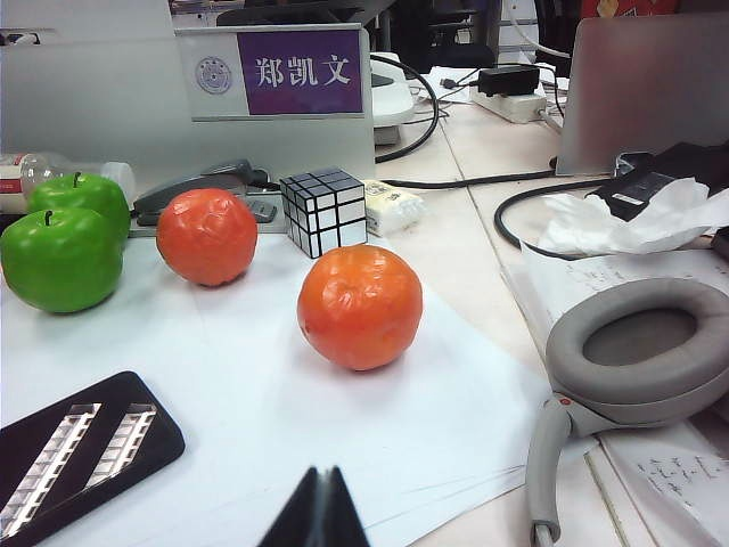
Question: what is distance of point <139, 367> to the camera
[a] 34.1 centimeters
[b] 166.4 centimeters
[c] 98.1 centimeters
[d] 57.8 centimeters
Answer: [a]

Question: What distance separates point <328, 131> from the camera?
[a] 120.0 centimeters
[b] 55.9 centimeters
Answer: [b]

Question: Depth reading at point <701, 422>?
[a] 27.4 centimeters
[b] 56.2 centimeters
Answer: [a]

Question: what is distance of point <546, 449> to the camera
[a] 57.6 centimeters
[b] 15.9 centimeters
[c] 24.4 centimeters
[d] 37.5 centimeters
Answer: [c]

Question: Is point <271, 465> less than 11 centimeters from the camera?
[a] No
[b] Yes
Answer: [a]

